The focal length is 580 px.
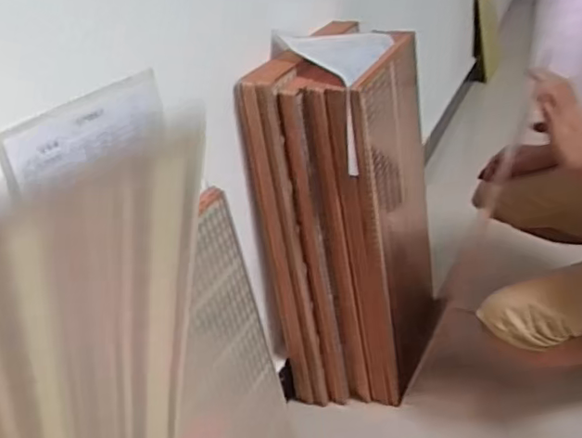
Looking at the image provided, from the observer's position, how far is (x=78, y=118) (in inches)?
22.10

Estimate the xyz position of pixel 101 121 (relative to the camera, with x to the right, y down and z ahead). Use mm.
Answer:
(-193, -100, 588)

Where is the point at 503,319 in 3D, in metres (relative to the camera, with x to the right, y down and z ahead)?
(0.321, 0.152, 0.869)

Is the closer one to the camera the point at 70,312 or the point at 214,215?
the point at 70,312

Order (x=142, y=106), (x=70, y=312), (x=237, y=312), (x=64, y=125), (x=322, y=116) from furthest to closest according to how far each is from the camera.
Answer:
(x=322, y=116) → (x=237, y=312) → (x=142, y=106) → (x=64, y=125) → (x=70, y=312)

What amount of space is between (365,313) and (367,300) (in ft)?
0.077

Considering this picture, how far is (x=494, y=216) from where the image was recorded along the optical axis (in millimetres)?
1248

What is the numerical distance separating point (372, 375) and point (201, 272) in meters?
0.461

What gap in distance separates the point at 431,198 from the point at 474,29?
75.6 cm

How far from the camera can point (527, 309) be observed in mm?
848

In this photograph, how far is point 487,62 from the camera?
2.533m

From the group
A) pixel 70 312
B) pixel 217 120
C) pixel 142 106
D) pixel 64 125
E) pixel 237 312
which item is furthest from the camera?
pixel 217 120

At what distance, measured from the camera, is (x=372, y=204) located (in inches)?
33.43

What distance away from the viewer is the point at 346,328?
37.63 inches

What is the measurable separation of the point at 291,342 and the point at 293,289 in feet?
0.374

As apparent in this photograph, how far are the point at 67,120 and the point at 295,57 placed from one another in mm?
412

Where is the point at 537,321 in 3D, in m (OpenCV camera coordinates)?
(0.359, 0.149, 0.837)

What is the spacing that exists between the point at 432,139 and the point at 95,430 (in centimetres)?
182.8

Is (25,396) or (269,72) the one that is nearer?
(25,396)

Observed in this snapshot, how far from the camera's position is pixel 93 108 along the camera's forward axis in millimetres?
577

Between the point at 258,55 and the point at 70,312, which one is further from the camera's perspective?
the point at 258,55

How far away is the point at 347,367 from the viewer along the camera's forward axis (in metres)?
0.988

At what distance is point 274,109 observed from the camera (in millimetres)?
796
